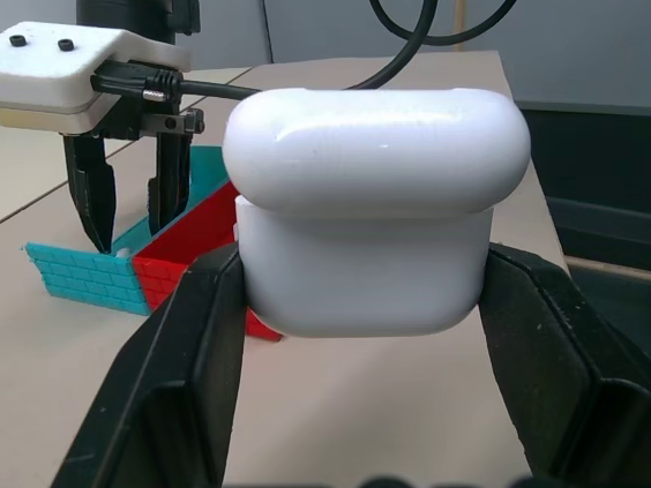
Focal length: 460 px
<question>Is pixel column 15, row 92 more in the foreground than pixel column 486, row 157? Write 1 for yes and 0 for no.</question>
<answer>0</answer>
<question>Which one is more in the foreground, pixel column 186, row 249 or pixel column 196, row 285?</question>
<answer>For pixel column 186, row 249 versus pixel column 196, row 285, closer to the camera is pixel column 196, row 285.</answer>
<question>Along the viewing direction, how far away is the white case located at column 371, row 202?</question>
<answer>The white case located at column 371, row 202 lies at roughly 0.072 m from the camera.</answer>
